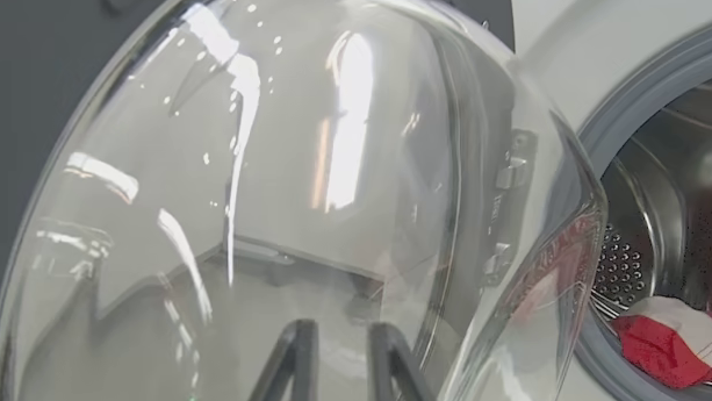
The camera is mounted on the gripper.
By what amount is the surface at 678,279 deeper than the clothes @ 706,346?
By about 9 in.

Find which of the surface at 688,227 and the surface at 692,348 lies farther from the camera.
The surface at 688,227, it's more distant.

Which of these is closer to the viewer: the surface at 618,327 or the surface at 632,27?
Pretty sure it's the surface at 632,27.

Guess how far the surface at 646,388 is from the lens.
It's about 18 in away.

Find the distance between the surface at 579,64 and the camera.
Roughly 16 in from the viewpoint.

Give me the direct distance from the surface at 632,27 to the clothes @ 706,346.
My estimate is 11 in.

